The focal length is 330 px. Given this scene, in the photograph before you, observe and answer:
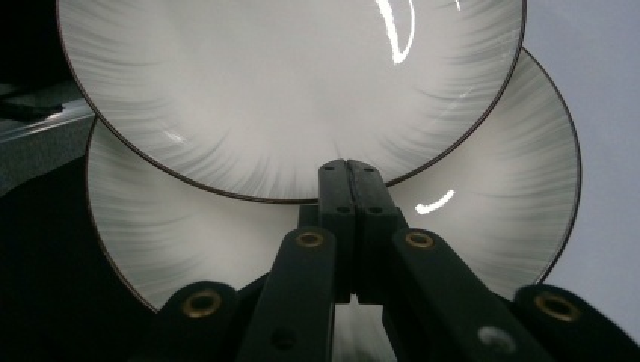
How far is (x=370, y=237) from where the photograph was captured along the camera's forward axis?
0.251ft

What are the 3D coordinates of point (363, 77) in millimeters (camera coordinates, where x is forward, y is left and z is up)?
(171, -23, 54)

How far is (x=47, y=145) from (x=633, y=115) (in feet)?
4.620

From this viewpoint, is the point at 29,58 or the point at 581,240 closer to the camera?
the point at 581,240

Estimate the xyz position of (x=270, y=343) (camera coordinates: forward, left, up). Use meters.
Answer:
(0.047, 0.007, -0.023)

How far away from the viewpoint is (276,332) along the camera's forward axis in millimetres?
49

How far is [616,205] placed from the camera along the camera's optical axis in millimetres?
142

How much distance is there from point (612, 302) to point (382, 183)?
107mm

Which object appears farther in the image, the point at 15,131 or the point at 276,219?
the point at 15,131

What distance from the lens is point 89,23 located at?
142 millimetres

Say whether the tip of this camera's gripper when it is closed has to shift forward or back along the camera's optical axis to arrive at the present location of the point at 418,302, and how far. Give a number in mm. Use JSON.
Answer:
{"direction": "back", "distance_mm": 55}

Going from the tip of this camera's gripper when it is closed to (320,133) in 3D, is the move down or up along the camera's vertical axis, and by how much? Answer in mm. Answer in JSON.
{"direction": "up", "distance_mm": 30}

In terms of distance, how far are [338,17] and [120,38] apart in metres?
0.108

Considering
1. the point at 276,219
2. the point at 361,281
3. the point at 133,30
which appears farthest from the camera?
the point at 133,30

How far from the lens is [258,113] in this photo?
166 millimetres

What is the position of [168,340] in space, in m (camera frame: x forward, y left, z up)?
(0.049, 0.023, -0.024)

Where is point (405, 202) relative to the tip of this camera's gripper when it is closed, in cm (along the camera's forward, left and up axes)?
(2.0, -2.6, -0.2)

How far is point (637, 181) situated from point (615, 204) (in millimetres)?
19

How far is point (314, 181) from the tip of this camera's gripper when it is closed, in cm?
3.4

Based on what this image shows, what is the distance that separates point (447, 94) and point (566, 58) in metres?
0.102

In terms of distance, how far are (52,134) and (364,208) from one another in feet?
4.556

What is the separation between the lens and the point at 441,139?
13.7 centimetres

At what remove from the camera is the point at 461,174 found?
5.47 inches

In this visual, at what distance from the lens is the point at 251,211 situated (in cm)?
13.4

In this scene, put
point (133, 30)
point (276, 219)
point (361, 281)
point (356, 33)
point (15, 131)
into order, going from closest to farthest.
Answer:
1. point (361, 281)
2. point (276, 219)
3. point (133, 30)
4. point (356, 33)
5. point (15, 131)

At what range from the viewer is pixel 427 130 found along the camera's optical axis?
0.480ft

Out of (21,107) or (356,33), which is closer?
(356,33)
